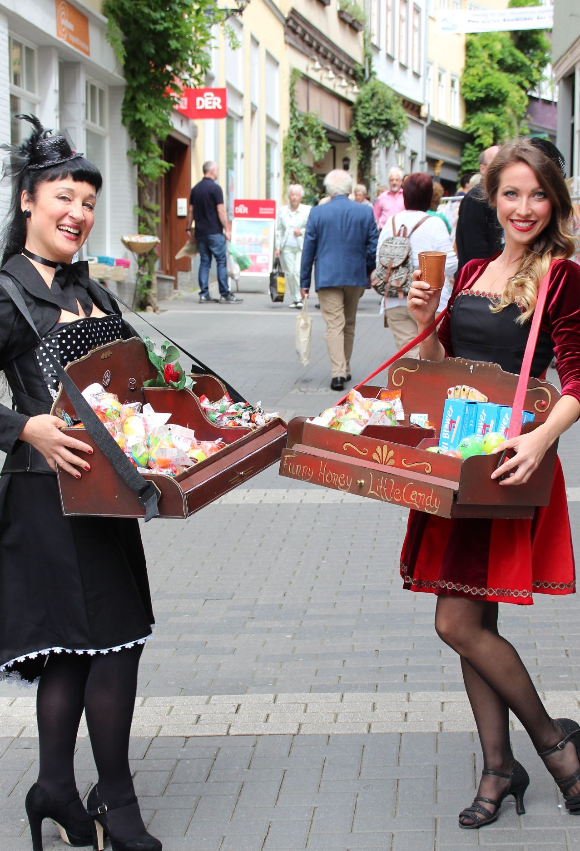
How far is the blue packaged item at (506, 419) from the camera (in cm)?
282.0
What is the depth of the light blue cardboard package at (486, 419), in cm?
285.4
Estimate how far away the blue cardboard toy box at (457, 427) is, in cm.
290.4
